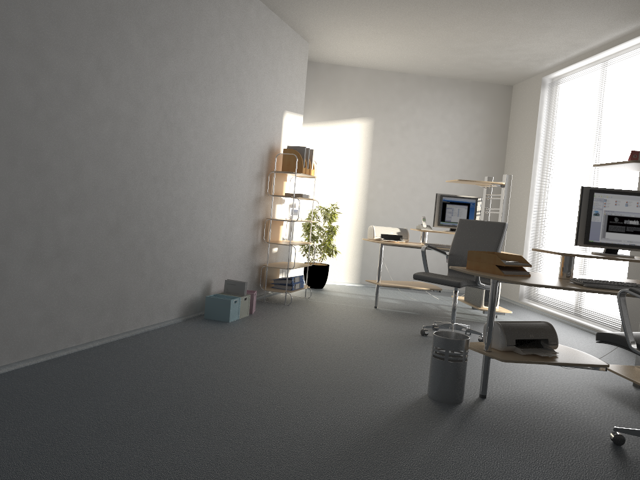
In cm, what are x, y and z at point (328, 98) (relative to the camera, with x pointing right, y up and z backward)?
(11, 192, -753)

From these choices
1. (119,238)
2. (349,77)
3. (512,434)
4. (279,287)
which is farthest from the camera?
(349,77)

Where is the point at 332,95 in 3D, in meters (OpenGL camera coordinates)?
(0.17, 1.96, -7.54)

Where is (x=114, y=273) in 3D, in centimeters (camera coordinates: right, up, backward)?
(-141, -23, -380)

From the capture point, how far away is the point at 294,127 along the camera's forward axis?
255 inches

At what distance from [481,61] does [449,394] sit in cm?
495

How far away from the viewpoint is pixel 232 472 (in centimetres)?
212

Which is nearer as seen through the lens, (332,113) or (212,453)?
(212,453)

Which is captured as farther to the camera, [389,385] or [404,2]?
[404,2]

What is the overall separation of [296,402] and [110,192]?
1.88 metres

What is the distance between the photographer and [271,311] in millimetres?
5353

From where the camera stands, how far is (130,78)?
12.3ft

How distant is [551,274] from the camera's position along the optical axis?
3.58 m

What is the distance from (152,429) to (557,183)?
594 centimetres

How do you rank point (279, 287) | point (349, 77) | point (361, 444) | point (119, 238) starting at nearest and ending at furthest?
point (361, 444), point (119, 238), point (279, 287), point (349, 77)

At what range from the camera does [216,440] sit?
2.38 metres

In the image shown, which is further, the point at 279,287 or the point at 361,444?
the point at 279,287

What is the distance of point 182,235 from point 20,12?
2048mm

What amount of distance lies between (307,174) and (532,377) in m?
3.09

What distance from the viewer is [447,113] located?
7.76 metres

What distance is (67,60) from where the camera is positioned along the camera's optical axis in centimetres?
323

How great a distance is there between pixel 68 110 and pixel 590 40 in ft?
16.7

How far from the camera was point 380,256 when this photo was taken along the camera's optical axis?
5.99m
